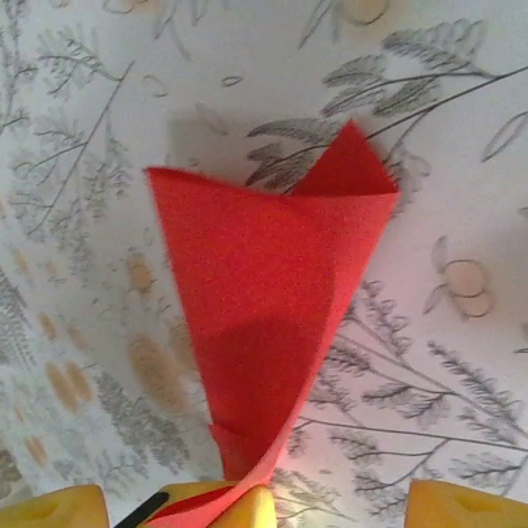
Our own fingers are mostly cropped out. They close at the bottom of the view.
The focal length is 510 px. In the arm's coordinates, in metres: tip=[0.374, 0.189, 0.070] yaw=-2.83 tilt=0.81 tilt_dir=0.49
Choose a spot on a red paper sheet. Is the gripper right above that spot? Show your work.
Red paper sheet: pixel (268, 267)
Where the gripper would land: (420, 367)
Offset right in the picture ≈ -0.043 m
Offset up in the picture ≈ 0.017 m
Picture right, in the arm's axes = (cos(yaw), sin(yaw)) = (cos(-2.83), sin(-2.83)) = (-0.952, -0.307)
Picture up, in the arm's axes = (-sin(yaw), cos(yaw)) = (0.307, -0.952)
Move = offset right * picture right + offset up * picture up = -0.043 * (-0.952, -0.307) + 0.017 * (0.307, -0.952) = (0.046, -0.003) m
New position = tip + move = (0.374, 0.189) + (0.046, -0.003) = (0.420, 0.186) m
Distance to move = sqrt(0.046^2 + (-0.003)^2) = 0.046 m
Lined up (within 0.02 m)? 0.046 >= 0.02, so no
